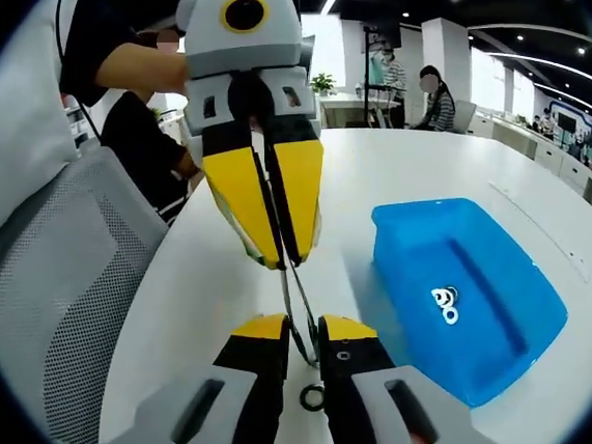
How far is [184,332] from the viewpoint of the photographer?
0.15m

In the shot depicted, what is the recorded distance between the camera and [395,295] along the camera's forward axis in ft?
0.49

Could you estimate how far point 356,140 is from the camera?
0.55 metres

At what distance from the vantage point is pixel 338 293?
0.566 feet

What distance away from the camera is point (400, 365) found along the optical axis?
0.11 meters

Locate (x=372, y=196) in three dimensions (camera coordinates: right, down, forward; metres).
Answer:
(0.108, -0.036, 0.295)

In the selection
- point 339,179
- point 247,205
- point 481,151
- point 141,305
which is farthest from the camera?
point 481,151

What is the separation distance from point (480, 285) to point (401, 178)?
23.7 centimetres

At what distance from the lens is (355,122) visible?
8.282 feet

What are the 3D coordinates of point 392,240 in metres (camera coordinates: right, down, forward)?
(0.069, 0.013, 0.145)

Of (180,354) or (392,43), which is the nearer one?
(180,354)

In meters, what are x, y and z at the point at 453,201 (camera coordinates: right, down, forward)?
(0.157, -0.020, 0.177)

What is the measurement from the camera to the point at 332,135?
602 mm

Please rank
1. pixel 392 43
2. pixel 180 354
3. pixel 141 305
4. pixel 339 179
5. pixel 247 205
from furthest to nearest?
pixel 392 43
pixel 339 179
pixel 141 305
pixel 180 354
pixel 247 205

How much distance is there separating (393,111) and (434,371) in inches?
98.49

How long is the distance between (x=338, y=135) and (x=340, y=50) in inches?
160.63

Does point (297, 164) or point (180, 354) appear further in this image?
point (180, 354)

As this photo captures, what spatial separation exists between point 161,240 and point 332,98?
250.6 centimetres

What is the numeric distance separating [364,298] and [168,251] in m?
0.22

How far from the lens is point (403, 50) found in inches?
117.47

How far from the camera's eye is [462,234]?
7.19 inches

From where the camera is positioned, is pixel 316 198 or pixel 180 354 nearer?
pixel 316 198
